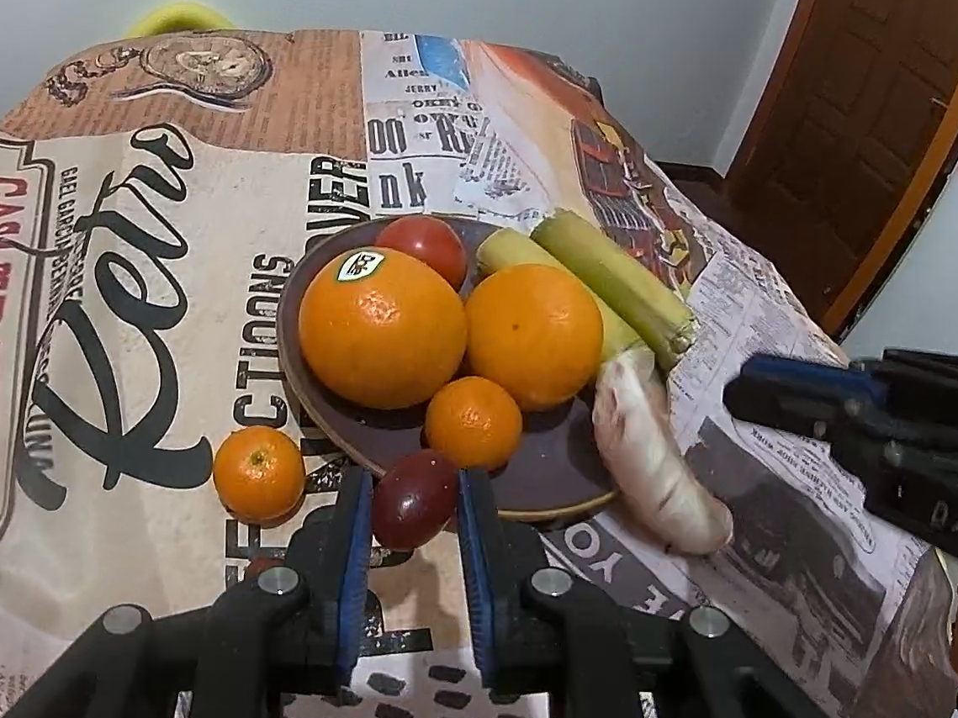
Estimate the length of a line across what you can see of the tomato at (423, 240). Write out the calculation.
Actual size: about 4.3 cm
Edge pixels: (390, 222), (467, 265)
Apparent size = sqrt((467 - 390)^2 + (265 - 222)^2) = 88 px
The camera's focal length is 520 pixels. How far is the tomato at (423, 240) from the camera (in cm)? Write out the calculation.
Distance = focal length * actual size / apparent size = 520 * 4.3 / 88 = 25.4 cm
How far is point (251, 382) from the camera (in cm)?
21.8
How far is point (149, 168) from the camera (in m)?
0.287
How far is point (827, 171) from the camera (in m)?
1.430
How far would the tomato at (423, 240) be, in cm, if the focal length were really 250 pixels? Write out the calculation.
Distance = focal length * actual size / apparent size = 250 * 4.3 / 88 = 12.2 cm
